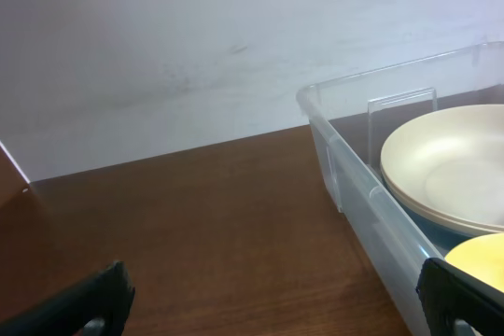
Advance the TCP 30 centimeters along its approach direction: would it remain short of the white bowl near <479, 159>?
nope

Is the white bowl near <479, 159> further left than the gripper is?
nope

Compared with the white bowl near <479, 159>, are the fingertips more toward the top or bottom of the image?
bottom

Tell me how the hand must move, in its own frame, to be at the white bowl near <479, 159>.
right: 23.6 centimeters, down: 7.3 centimeters, forward: 25.2 centimeters

